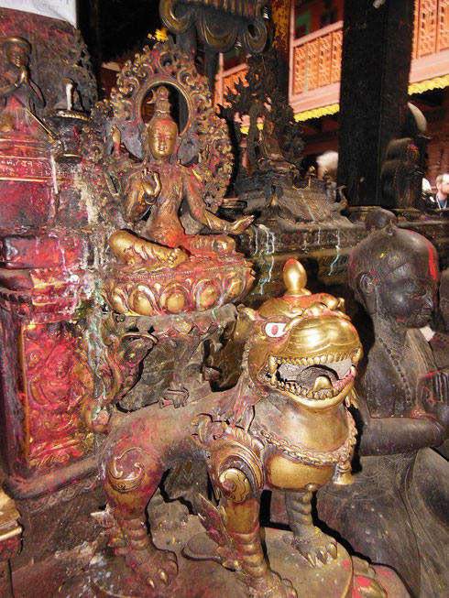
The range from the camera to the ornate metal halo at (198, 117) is 4 ft.
